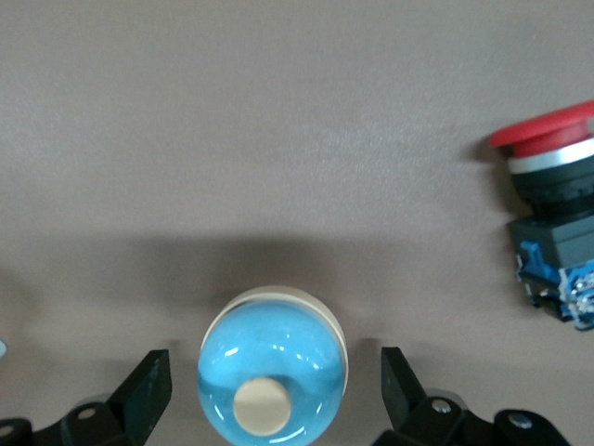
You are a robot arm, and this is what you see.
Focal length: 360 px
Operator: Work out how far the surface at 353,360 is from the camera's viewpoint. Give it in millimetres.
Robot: 160 millimetres.
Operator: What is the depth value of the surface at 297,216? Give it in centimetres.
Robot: 15.7 centimetres.
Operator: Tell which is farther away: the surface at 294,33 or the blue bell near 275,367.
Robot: The surface at 294,33.
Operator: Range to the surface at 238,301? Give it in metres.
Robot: 0.155 metres.
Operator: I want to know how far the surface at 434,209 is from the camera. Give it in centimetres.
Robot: 15.4 centimetres.
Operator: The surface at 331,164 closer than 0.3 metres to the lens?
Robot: Yes.
